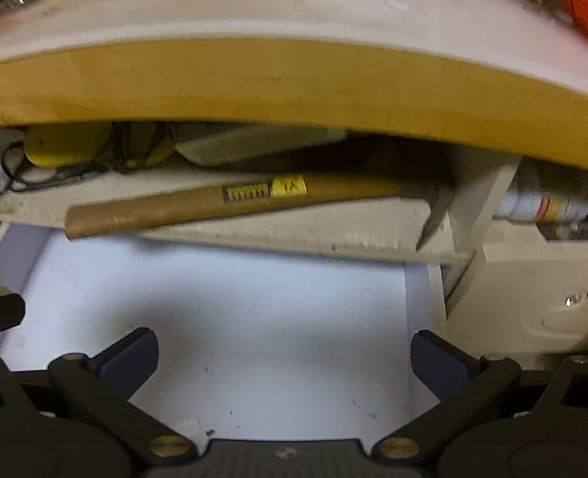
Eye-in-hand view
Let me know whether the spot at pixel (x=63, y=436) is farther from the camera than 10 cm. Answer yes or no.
no

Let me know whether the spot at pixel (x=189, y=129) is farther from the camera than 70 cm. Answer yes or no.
no

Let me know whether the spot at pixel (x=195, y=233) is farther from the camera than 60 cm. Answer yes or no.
no

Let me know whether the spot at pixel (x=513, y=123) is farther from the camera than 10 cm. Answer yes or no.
yes

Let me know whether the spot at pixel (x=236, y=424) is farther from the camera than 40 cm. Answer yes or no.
no

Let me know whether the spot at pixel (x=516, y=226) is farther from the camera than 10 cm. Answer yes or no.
yes

